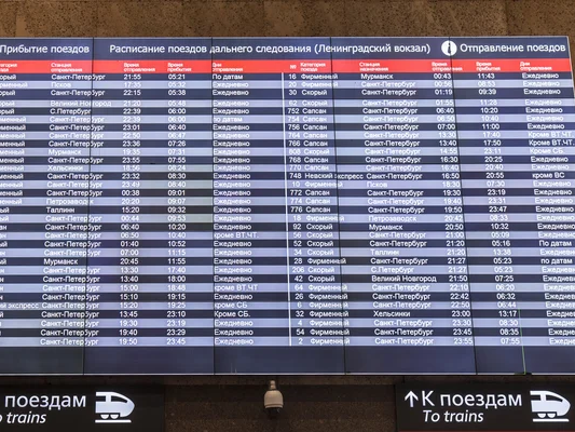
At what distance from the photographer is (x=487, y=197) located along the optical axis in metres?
7.10

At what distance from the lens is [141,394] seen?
22.3 feet

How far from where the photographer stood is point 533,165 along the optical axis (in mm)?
7192

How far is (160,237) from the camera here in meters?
6.94

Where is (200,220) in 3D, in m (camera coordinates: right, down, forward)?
(-0.72, 0.04, 6.98)

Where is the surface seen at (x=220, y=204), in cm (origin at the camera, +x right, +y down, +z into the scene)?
(-55, -9, 703)

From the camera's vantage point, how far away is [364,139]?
7.20 m

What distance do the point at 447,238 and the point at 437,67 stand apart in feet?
5.02

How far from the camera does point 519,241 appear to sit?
7.00 m

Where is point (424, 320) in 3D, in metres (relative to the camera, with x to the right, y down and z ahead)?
(1.08, 0.82, 6.77)

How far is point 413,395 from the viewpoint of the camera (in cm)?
686

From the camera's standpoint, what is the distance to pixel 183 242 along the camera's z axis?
6.93 meters

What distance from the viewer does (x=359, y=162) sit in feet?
23.5

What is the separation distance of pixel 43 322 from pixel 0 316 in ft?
1.15

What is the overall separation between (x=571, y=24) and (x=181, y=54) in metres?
3.57

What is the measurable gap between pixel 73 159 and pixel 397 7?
3.23 metres

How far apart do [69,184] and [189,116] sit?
1.15 m

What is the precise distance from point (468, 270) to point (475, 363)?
0.74 meters
